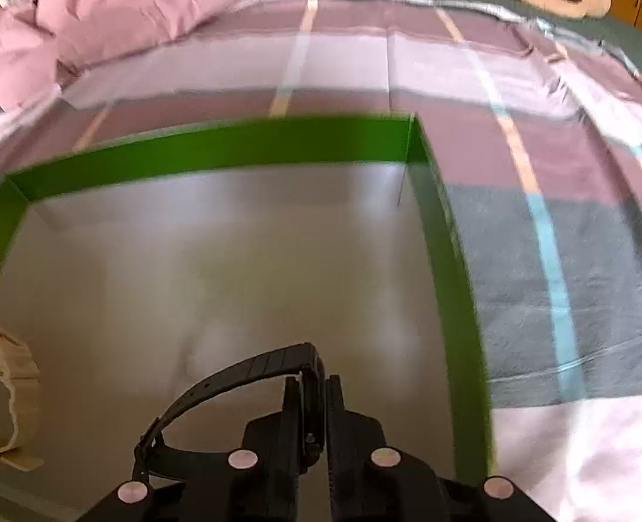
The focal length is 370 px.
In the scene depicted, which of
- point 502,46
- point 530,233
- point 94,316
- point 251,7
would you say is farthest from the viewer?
point 251,7

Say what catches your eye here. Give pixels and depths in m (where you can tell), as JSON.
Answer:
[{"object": "box", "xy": [213, 147], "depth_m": 0.192}, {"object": "black watch", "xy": [230, 384]}]

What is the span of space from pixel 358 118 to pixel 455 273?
3.81 inches

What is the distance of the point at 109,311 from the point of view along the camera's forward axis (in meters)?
0.20

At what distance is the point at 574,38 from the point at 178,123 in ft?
2.04

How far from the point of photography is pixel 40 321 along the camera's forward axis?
0.20m

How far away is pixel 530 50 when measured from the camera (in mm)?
376

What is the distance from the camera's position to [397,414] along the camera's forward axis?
6.54 inches

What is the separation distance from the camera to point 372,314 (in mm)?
196

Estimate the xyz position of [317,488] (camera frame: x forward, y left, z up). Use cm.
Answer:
(14.4, 0.1, -10.3)

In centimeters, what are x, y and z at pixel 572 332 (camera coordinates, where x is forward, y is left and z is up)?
(18.2, -15.4, -4.0)

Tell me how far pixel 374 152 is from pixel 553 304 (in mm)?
142

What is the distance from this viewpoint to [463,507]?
5.8 centimetres

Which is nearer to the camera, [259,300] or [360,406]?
[360,406]

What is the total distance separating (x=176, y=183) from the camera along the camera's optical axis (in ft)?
0.69

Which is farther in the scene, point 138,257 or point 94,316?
point 138,257

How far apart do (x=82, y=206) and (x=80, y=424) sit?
147mm

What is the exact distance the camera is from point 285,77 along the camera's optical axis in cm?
33.9
